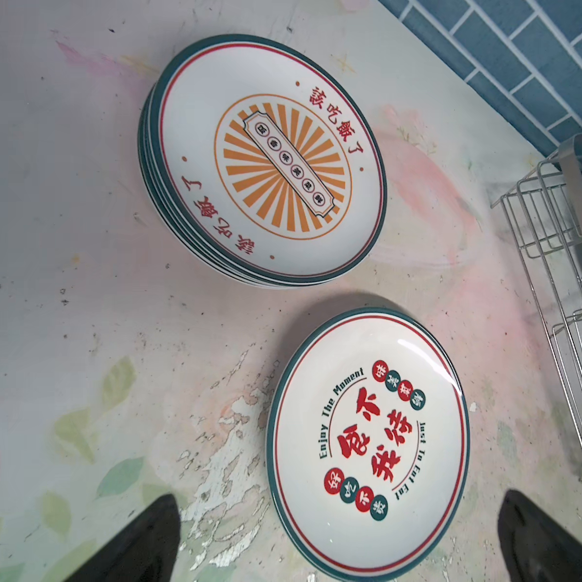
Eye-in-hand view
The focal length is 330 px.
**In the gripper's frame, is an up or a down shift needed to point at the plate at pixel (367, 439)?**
down

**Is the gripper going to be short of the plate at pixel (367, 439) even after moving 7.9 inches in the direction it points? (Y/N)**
N

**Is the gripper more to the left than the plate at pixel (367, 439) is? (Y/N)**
Y

